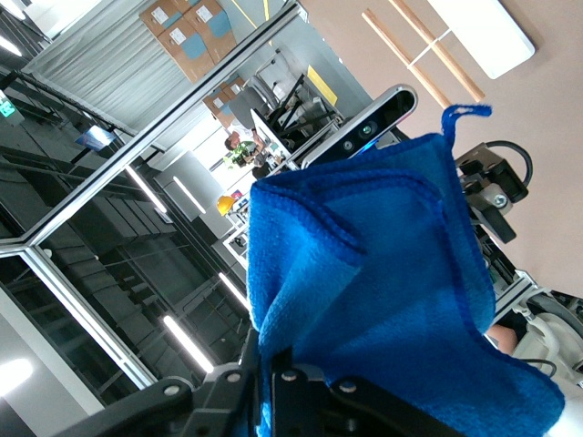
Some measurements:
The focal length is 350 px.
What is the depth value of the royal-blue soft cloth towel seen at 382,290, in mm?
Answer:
151
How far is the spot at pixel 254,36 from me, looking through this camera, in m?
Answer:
1.01
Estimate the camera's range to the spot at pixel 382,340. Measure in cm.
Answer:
15
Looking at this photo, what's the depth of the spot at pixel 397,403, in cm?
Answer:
10
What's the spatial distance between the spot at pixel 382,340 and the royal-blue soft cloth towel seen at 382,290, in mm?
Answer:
21
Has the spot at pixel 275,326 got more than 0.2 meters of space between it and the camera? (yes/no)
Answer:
no
